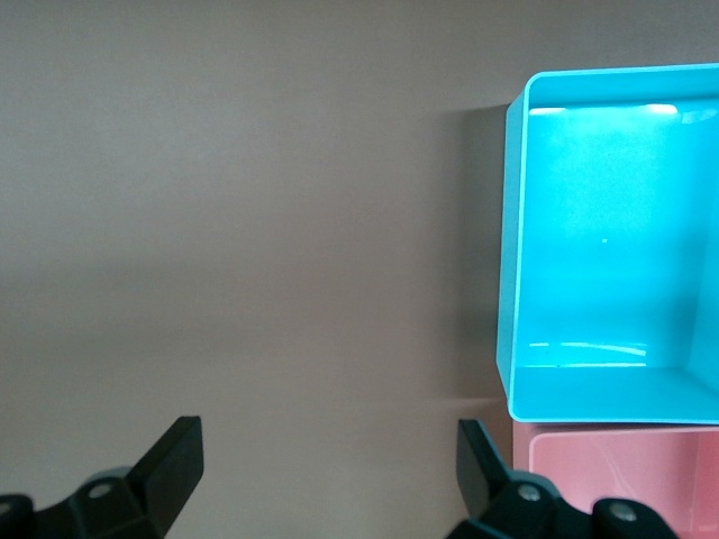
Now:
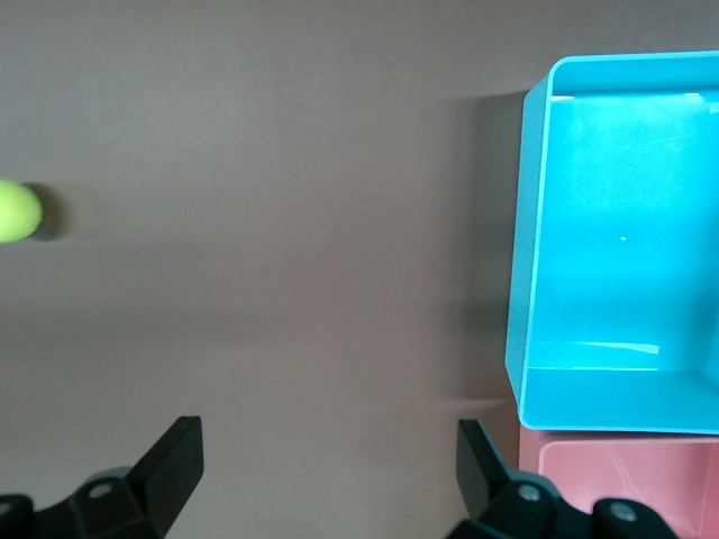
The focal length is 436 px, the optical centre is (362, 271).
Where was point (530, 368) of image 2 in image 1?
[518, 367]
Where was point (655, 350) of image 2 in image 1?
[640, 348]
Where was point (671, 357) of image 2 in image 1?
[655, 354]
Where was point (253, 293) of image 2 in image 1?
[254, 299]
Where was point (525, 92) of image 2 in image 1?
[507, 106]
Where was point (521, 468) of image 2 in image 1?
[517, 465]
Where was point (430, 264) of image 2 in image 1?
[422, 268]
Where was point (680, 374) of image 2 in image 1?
[664, 370]
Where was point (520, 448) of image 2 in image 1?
[514, 443]
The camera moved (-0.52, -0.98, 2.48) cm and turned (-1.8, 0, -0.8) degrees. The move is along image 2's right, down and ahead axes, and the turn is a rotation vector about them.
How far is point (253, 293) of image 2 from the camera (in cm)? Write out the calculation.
Match in image 1: (254, 299)
Lens distortion: small
Without the rotation = (254, 299) rotated by (1.8, 0, 0.8) degrees = (254, 284)
Shift in y = 284 - 293 = -9 px, too small to triangulate
Depth by eye ≈ 48.8 cm
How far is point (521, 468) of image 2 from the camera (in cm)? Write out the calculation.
Match in image 1: (517, 465)
Lens distortion: small
Without the rotation = (517, 465) rotated by (1.8, 0, 0.8) degrees = (512, 451)
Shift in y = 451 - 468 = -17 px
Pixels from centre = 451 - 271 = 180 px
Depth = (focal length * move down - pixels from centre * move ahead) / shift = (436 * (-0.98) - 180 * 2.48) / (-17) = (-427.28 - 446.4) / (-17) = -873.68 / (-17) = 51.4 cm
